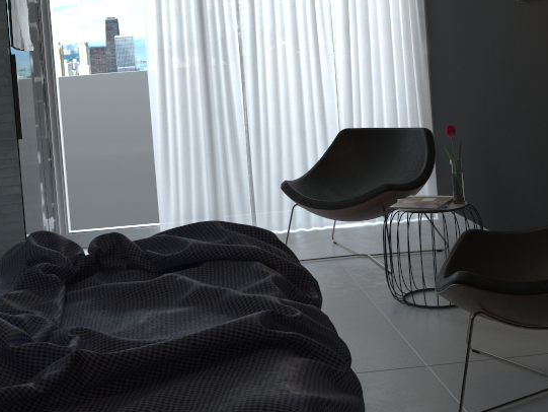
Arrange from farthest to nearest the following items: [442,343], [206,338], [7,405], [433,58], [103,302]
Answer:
[433,58] → [442,343] → [103,302] → [206,338] → [7,405]

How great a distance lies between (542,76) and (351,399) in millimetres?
2624

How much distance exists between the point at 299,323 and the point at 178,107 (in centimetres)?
383

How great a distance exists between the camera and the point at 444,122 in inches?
224

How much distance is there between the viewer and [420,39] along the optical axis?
5.85 metres

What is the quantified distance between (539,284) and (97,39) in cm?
382

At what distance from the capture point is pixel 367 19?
18.9 feet

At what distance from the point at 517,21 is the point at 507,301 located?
2048 mm

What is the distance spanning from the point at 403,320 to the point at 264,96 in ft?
7.50

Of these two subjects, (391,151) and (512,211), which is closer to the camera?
(512,211)

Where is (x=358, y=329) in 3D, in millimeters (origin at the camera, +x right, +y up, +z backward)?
(348, -506, -3838)

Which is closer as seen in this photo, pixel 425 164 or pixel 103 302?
pixel 103 302

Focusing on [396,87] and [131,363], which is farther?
[396,87]

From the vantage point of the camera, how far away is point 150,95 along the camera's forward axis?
5.70 meters

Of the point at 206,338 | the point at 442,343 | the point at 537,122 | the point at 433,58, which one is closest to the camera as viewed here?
the point at 206,338

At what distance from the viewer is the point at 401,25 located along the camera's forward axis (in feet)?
19.2

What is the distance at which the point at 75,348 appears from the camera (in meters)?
2.02

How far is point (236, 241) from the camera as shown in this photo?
276 centimetres

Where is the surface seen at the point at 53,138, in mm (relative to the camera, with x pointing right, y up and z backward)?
(-1432, 434, -5742)

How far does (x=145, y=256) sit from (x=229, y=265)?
0.98 feet

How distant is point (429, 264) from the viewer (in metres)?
4.85

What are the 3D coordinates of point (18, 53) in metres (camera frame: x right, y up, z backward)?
(-1.38, 0.82, -4.72)

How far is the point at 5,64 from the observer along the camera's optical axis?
4.48 meters
